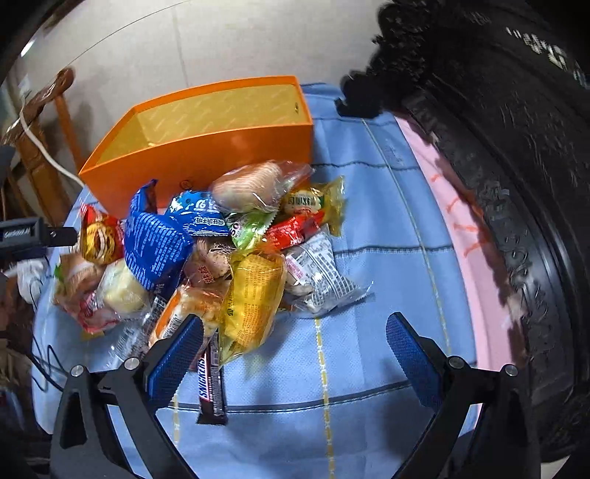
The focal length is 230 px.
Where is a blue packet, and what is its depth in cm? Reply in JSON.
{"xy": [155, 247], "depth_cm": 16.3}
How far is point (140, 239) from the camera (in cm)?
16.2
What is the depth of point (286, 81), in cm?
33.5
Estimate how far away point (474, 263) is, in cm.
26.6
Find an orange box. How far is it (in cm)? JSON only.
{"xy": [207, 155], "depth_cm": 23.3}
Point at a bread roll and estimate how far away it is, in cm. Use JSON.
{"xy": [251, 184], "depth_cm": 18.1}
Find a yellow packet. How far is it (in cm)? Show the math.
Position in the image: (251, 299)
Endpoints: (224, 298), (276, 311)
Size in pixels = sqrt((276 - 224)^2 + (311 - 298)^2) = 54 px
Physical size ≈ 4.3 cm
Depth = focal length * physical size / size in pixels = 230 * 4.3 / 54 = 18.3 cm
